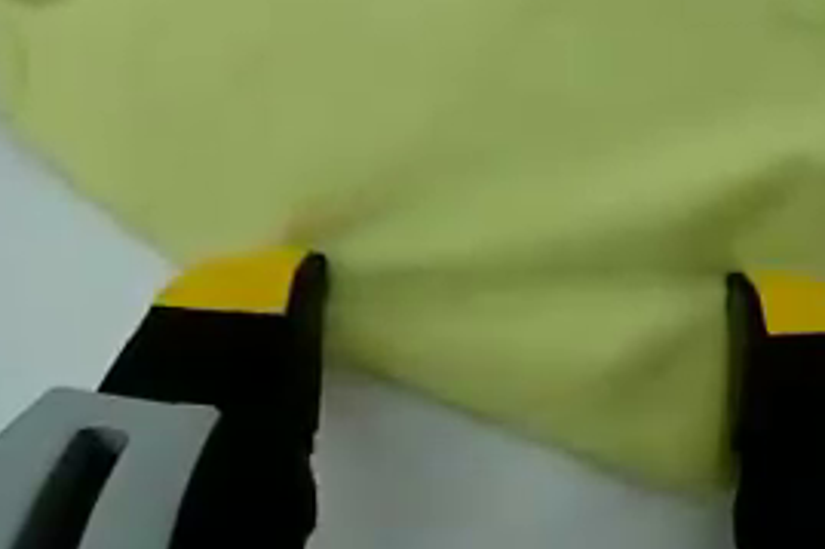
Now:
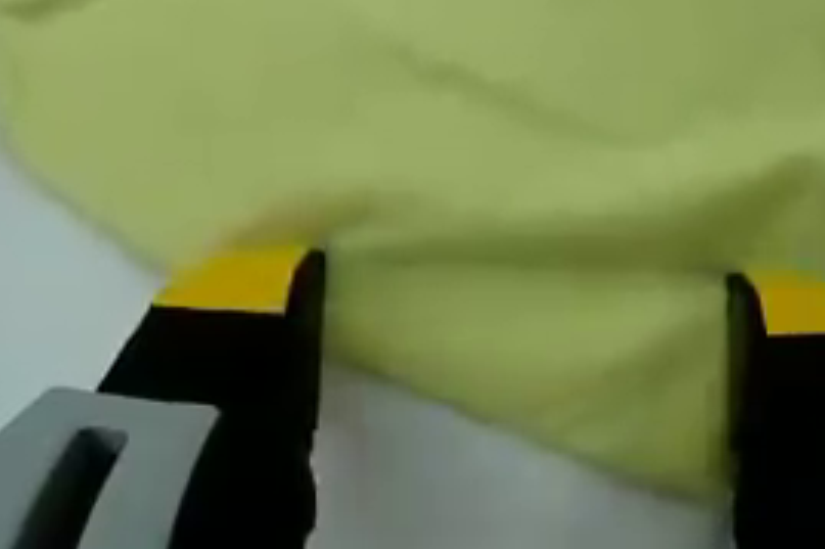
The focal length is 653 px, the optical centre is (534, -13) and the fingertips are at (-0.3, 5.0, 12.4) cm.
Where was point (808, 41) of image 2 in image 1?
[807, 28]
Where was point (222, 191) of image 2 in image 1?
[232, 184]
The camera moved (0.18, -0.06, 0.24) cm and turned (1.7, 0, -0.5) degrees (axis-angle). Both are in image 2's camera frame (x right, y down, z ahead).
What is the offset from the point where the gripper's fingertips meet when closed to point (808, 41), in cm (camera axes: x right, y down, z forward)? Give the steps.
Same point in image 1: (807, 28)
Lens distortion: too large to triangulate
Depth by eye ≈ 15.5 cm
Right of the camera ≈ 6.9 cm
Down from the camera ≈ 1.4 cm
Offset = (right, down, depth) − fingertips = (6.9, 1.4, 15.5) − (-0.3, 5.0, 12.4) = (7.2, -3.6, 3.1) cm
Is that point where the fingertips would close? no
